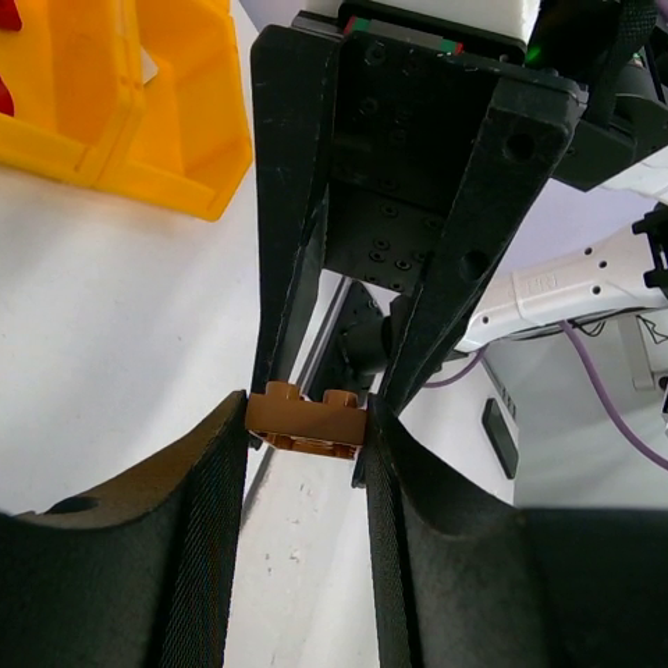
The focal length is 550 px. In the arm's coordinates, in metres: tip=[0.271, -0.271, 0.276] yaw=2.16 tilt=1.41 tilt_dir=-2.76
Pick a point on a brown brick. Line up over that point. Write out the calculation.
Brown brick: pixel (305, 422)
Where the gripper would land: (306, 402)
Error right in the picture ~ -0.007 m
Error up in the picture ~ -0.009 m
Picture right, in the arm's axes = (cos(yaw), sin(yaw)) = (cos(2.16), sin(2.16)) = (-0.556, 0.831)
Picture up, in the arm's axes = (-sin(yaw), cos(yaw)) = (-0.831, -0.556)
Move = error right * picture right + error up * picture up = -0.007 * (-0.556, 0.831) + (-0.009) * (-0.831, -0.556) = (0.011, -0.001) m
New position = tip + move = (0.271, -0.271) + (0.011, -0.001) = (0.282, -0.272) m
Length of the move = sqrt(0.011**2 + (-0.001)**2) = 0.011 m
Already lined up (within 0.02 m)? 0.011 < 0.02, so yes
